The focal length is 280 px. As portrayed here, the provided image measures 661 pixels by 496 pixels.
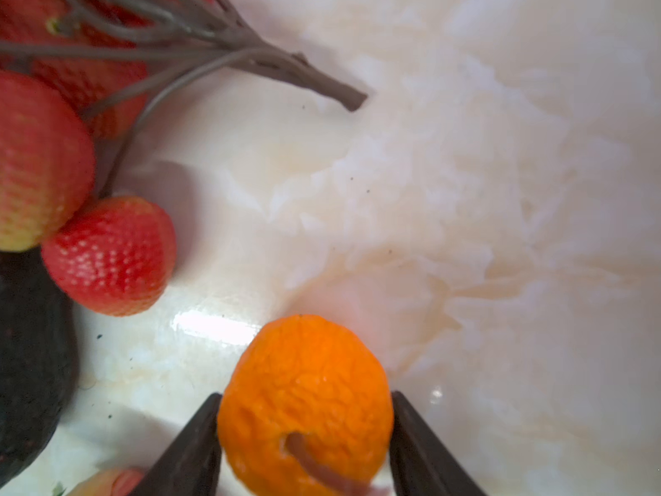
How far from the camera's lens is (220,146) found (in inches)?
3.67

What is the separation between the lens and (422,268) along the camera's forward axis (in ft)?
0.311

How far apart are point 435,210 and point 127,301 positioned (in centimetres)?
9.4

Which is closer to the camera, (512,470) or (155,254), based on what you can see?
(155,254)

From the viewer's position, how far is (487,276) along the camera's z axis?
9.4cm

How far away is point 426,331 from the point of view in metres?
0.097

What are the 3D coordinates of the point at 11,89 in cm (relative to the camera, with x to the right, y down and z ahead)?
(-6.4, -3.0, 5.0)

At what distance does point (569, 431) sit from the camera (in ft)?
0.321

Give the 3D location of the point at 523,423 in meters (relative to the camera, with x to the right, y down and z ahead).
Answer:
(0.062, 0.053, 0.098)

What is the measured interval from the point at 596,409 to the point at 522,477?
3.1 cm

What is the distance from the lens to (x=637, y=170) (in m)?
0.090

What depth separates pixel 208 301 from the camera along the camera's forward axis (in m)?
0.099

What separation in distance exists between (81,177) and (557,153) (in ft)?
0.423

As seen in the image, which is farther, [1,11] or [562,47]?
[562,47]

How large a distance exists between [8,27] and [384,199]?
4.11 inches

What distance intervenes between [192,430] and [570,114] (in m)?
0.135

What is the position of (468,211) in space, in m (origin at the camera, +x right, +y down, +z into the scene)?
(0.042, -0.011, 0.093)

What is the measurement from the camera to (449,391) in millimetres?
98

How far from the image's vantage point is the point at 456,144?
0.298ft

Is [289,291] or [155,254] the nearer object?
[155,254]
